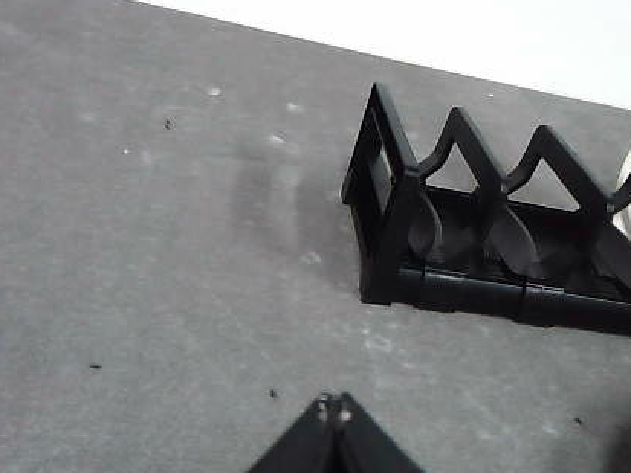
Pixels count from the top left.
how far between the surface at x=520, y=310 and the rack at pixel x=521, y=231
approx. 0.056 meters
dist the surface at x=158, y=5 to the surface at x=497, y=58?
approx. 0.358 meters
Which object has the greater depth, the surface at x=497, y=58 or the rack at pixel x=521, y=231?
the surface at x=497, y=58
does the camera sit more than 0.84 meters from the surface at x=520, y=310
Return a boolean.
false
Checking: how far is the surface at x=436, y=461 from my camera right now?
approx. 0.280 meters
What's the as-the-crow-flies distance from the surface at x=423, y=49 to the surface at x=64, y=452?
approx. 0.610 meters
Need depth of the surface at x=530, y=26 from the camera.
approx. 0.741 meters
